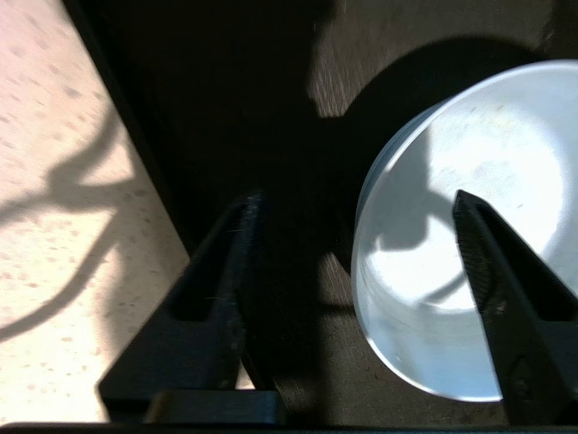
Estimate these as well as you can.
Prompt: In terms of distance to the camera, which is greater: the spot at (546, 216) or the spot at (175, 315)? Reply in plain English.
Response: The spot at (546, 216) lies farther out.

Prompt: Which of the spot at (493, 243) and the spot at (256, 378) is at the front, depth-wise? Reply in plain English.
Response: The nearer one is the spot at (493, 243).

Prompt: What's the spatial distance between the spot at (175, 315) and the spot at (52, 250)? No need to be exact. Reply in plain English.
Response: 11 cm or so.

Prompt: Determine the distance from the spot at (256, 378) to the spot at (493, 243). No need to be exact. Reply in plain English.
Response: Around 13 cm.

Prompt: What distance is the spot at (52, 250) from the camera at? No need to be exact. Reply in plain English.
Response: It's 17 cm away.

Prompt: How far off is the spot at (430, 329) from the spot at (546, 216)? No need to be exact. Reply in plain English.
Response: Around 7 cm, point to point.

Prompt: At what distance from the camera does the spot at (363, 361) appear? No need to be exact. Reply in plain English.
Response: Somewhere near 19 cm.

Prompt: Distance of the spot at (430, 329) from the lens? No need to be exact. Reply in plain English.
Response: 16 cm.

